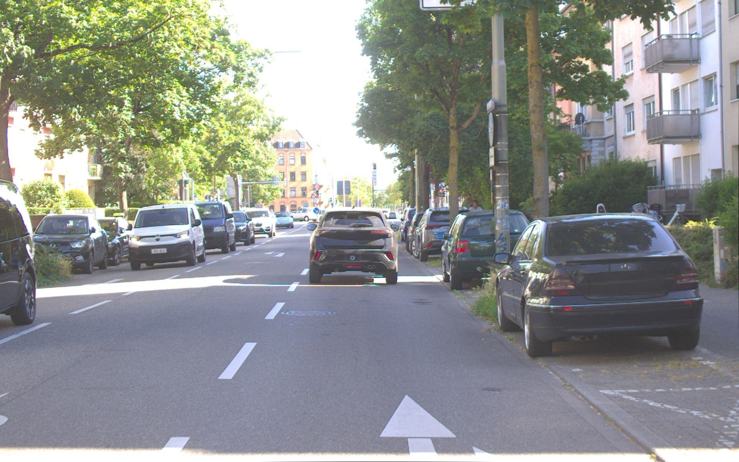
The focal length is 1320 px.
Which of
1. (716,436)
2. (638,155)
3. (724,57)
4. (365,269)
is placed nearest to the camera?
(716,436)

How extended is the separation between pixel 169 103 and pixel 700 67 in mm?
20584

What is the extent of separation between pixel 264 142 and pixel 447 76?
148 ft

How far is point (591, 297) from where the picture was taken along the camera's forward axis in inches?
485

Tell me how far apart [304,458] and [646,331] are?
5272 millimetres

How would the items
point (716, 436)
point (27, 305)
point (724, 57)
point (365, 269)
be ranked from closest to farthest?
point (716, 436)
point (27, 305)
point (365, 269)
point (724, 57)

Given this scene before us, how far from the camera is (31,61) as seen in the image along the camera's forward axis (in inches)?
1180

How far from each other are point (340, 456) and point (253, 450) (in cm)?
57

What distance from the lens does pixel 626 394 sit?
10.6m

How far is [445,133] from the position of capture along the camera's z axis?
44509mm

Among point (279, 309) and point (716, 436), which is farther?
point (279, 309)

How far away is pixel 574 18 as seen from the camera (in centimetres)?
3483

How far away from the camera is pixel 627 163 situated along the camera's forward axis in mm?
54113

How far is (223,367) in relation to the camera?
12429mm

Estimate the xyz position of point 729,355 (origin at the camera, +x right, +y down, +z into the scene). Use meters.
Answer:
(3.54, 1.25, 12.87)

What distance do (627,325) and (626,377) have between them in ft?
2.78

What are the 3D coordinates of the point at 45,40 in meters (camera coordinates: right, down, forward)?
(-7.50, -4.31, 30.81)

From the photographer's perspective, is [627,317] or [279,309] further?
[279,309]

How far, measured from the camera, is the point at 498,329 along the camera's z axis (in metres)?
16.3

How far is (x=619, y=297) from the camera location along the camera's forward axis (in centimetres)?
1232

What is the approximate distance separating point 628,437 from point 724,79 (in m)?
40.3

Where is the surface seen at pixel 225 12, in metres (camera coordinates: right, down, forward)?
(-3.11, -4.68, 29.01)
